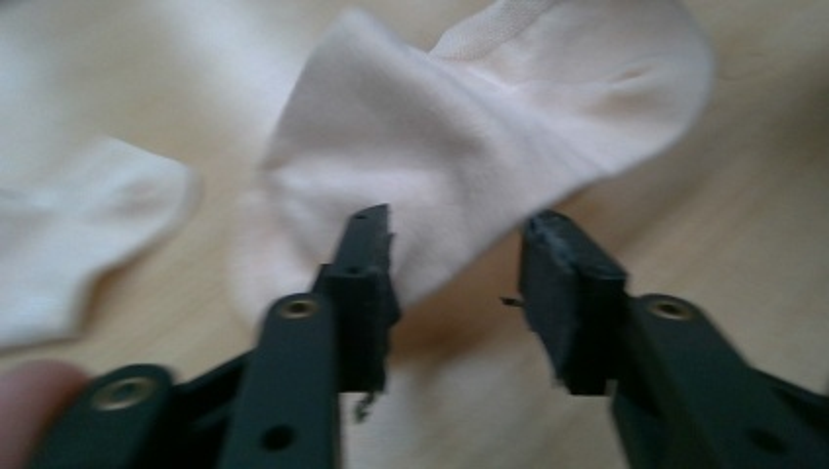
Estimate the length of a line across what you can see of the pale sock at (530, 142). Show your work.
Real size ≈ 15.4 cm
Endpoints: (254, 171), (686, 127)
Size in the image = sqrt((686 - 254)^2 + (171 - 127)^2) = 434 px
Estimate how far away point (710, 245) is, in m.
0.136
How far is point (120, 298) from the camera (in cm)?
16.1
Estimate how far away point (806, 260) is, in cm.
12.9
